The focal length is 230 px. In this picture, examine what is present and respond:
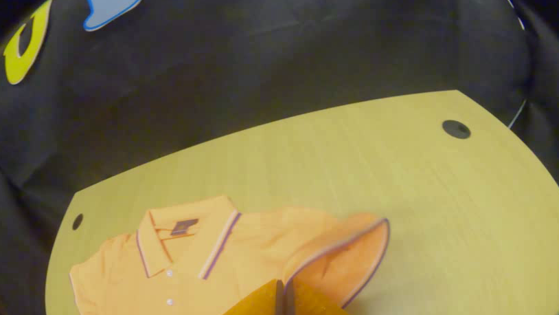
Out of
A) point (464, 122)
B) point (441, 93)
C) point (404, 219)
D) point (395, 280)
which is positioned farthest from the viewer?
point (441, 93)

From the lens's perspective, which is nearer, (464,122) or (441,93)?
(464,122)

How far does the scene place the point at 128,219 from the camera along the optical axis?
1.043 ft

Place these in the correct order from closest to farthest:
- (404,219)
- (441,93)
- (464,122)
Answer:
(404,219)
(464,122)
(441,93)

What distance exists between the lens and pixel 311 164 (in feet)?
1.053

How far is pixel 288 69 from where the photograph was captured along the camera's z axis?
1.259 ft

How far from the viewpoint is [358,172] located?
281 millimetres

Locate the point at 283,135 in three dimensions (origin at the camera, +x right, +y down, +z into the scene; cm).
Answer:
(0.8, -4.7, 40.6)

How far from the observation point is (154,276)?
0.677 ft

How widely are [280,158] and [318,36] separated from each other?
0.263 m

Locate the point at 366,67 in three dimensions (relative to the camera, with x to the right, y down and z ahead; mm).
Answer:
(172, -211, 386)

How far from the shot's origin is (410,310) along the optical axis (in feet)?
0.401

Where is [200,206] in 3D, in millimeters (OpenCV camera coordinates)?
(-112, 77, 290)

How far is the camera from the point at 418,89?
0.413 m

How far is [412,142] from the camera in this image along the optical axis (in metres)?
0.298

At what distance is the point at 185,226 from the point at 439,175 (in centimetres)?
35.7

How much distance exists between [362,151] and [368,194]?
0.091 metres

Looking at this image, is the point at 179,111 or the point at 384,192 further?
the point at 179,111

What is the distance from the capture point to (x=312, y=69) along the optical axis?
0.386 meters

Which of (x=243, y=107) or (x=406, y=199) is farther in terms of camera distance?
(x=243, y=107)

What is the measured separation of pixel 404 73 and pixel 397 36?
9.8cm

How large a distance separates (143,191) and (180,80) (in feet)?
0.841

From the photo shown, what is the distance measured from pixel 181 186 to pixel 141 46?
12.39 inches
